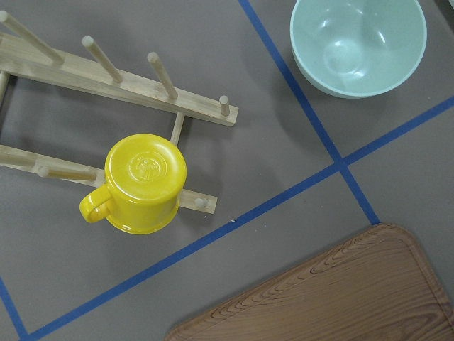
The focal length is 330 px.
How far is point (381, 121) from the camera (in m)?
0.37
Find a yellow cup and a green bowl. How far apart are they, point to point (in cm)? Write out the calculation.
Yellow cup: at (137, 199), depth ≈ 25.6 cm
Green bowl: at (357, 49), depth ≈ 37.2 cm
Difference in the image plane ≈ 26.9 cm
Depth difference = 37.2 - 25.6 = 11.6 cm
Distance = √(difference in the image plane² + depth difference²) = √(26.9² + 11.6²) = 29.3 cm
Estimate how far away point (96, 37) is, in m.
0.39
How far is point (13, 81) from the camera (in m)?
0.39
